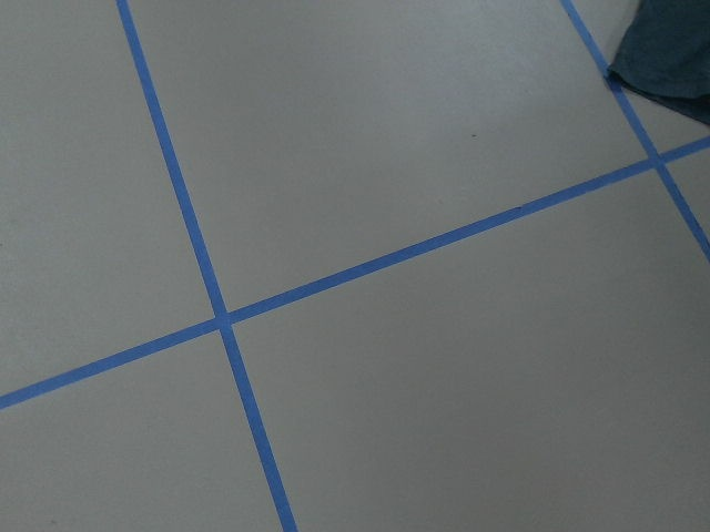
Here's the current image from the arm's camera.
camera range to the spot at pixel (406, 218) - 44.3 cm
the spot at pixel (30, 278) depth value - 42.7 cm
distance from camera to the spot at pixel (563, 443) - 40.1 cm
range to the spot at pixel (260, 330) - 41.9 cm
Euclidean the spot at pixel (470, 406)–the spot at pixel (435, 99) - 27.2 cm
est. distance the spot at pixel (43, 183) to the spot at pixel (260, 330) - 23.1 cm
